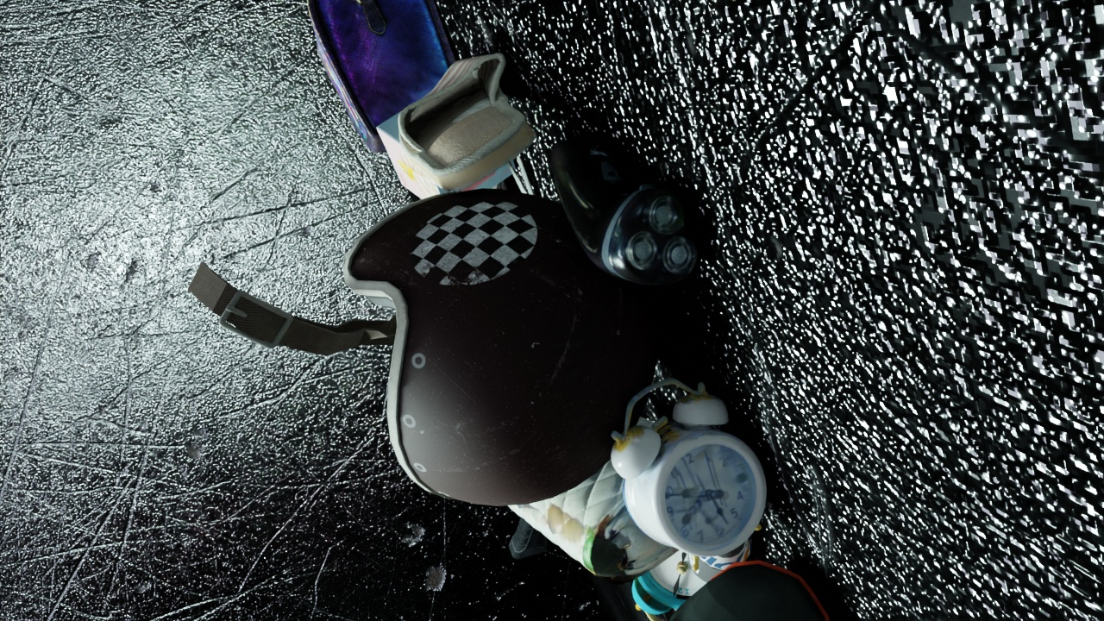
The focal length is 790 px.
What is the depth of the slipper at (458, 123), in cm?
65.4
